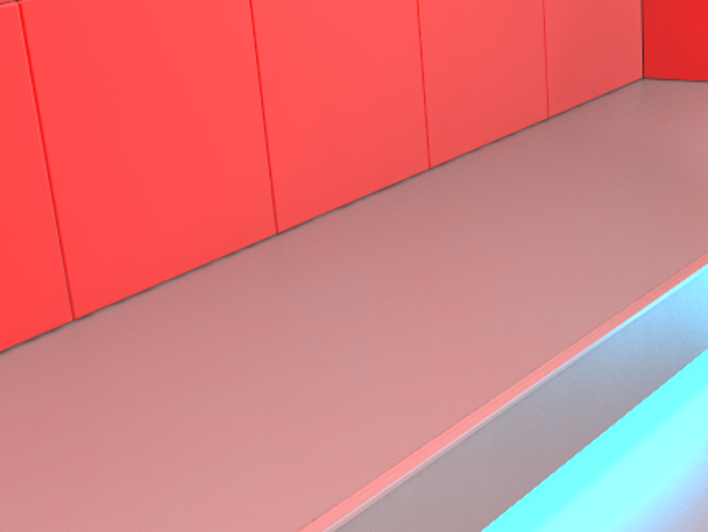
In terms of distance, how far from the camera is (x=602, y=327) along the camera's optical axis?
211cm

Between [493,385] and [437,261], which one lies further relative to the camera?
[437,261]

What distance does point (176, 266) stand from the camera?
2525mm

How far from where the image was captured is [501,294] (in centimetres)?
230

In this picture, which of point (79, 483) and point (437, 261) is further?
point (437, 261)

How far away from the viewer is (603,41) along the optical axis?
3.64m

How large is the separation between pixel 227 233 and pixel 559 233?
1.93ft

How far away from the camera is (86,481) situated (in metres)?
1.78

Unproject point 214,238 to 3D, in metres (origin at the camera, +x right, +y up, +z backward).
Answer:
(-0.24, 0.05, -2.59)

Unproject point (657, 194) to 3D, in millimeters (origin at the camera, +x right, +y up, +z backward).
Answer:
(583, 138, -2772)

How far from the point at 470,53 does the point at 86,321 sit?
3.91 feet

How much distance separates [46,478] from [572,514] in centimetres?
76

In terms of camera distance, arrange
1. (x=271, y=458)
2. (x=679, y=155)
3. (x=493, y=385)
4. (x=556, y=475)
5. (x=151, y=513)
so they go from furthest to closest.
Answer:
(x=679, y=155)
(x=556, y=475)
(x=493, y=385)
(x=271, y=458)
(x=151, y=513)

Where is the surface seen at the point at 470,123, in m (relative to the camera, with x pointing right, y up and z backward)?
(0.26, 0.31, -3.20)

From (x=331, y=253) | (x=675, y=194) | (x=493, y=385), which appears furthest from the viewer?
(x=675, y=194)

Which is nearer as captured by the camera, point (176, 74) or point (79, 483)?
point (79, 483)

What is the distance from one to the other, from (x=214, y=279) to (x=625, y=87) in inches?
64.2

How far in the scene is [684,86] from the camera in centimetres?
371

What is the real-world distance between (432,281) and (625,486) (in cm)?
47

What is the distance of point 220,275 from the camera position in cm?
252

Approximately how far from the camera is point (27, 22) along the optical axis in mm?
2222

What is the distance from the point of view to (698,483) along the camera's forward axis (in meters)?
2.15

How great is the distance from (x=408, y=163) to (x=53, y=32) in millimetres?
963
